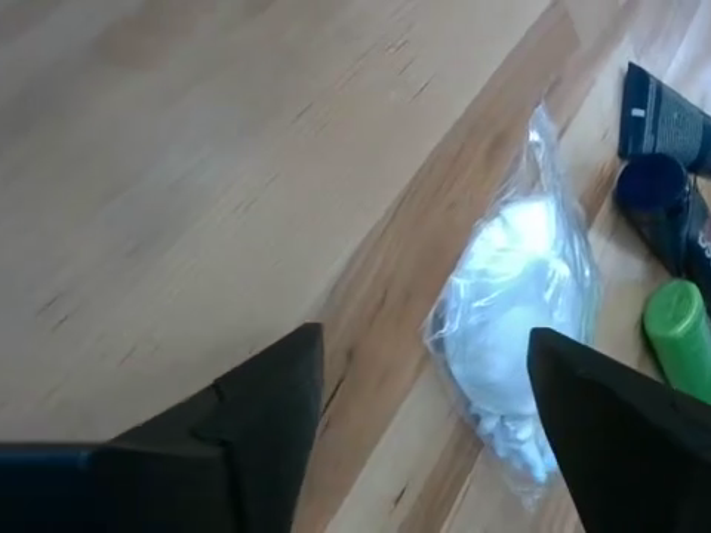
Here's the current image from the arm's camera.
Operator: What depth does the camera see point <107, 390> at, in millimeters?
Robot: Around 95 mm
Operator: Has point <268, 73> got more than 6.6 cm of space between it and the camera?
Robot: Yes
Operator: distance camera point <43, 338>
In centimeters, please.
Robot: Around 8.8 cm
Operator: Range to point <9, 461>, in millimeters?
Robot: Around 36 mm
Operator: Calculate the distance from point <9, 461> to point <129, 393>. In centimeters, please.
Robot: Around 6.6 cm
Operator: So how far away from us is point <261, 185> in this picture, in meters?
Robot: Around 0.114 m
